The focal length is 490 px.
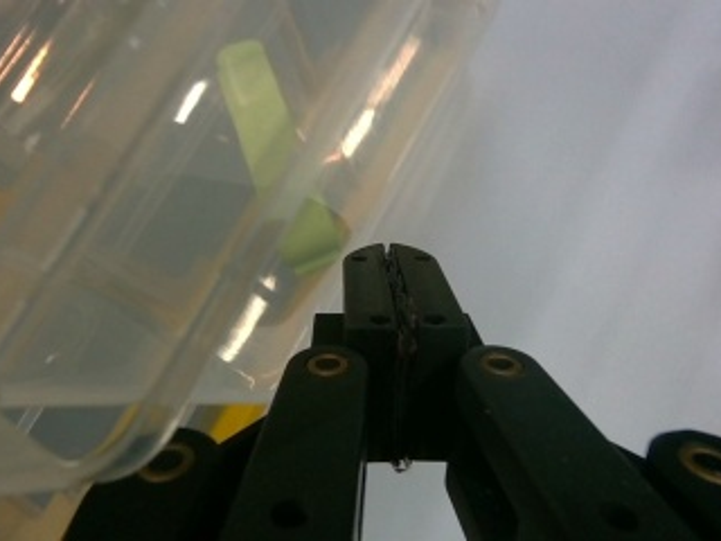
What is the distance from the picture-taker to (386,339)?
0.08m

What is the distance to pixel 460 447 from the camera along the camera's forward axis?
0.08 m

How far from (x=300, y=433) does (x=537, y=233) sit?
0.956 ft

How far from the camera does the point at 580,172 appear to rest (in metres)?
0.33

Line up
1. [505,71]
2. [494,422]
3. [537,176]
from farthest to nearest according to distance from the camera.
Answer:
1. [505,71]
2. [537,176]
3. [494,422]

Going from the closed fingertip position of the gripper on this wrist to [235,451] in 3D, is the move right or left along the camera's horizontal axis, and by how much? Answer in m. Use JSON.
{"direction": "left", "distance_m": 0.022}

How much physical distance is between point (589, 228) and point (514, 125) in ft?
0.29

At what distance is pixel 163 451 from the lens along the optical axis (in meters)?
0.06

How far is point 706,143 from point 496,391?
13.12 inches

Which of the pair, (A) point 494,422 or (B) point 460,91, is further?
(B) point 460,91

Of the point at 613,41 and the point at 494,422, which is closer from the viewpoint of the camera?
the point at 494,422

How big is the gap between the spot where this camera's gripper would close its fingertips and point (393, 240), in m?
0.23

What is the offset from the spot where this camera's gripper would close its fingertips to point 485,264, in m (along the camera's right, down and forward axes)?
(0.076, -0.011, 0.208)

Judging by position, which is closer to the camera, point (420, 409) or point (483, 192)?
point (420, 409)

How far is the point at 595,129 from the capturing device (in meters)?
0.33

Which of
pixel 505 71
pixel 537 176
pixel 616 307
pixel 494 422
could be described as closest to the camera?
pixel 494 422

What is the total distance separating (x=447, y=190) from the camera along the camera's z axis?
340 mm

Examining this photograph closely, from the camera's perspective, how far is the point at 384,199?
346mm

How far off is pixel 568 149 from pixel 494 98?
0.06 meters

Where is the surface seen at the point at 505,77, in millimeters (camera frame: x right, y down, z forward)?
(104, -139, 356)

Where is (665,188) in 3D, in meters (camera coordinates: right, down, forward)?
(0.192, -0.052, 0.314)

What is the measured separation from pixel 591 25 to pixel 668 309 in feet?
0.68

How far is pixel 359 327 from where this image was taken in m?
0.08

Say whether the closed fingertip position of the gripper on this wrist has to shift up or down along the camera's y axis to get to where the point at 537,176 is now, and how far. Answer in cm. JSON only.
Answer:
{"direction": "up", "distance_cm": 7.0}

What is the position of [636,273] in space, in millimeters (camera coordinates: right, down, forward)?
(168, 2, 304)

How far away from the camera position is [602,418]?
0.939 feet
